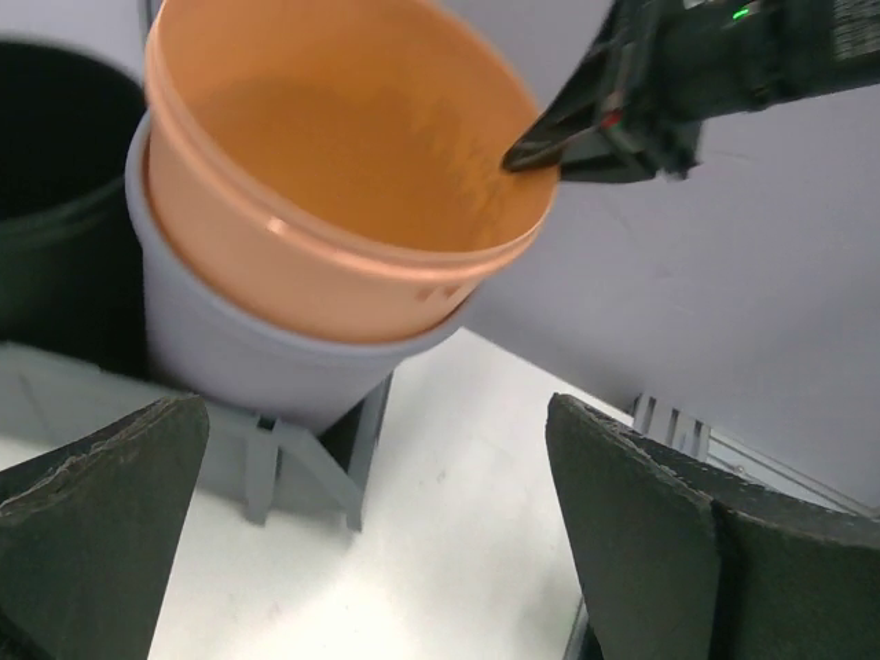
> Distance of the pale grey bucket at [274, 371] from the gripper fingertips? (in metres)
0.23 m from the fingertips.
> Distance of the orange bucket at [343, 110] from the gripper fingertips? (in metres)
0.34 m from the fingertips.
